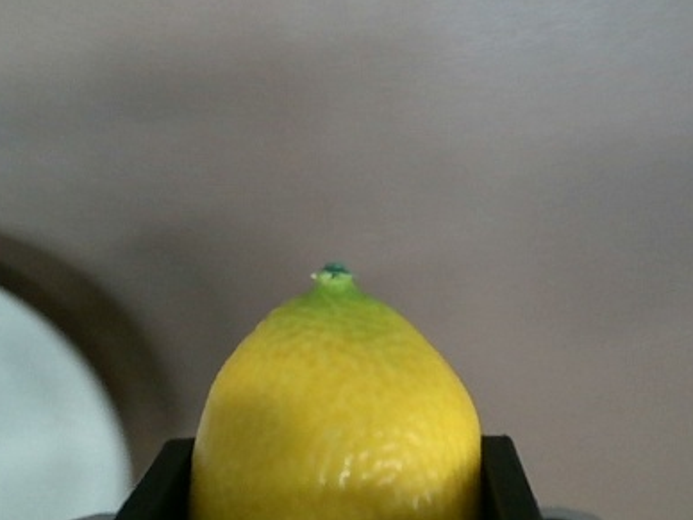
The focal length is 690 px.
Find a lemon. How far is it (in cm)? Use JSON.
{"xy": [334, 483], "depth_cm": 12.6}
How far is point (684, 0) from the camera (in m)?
0.281
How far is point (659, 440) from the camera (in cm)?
33.0
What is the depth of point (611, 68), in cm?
28.6
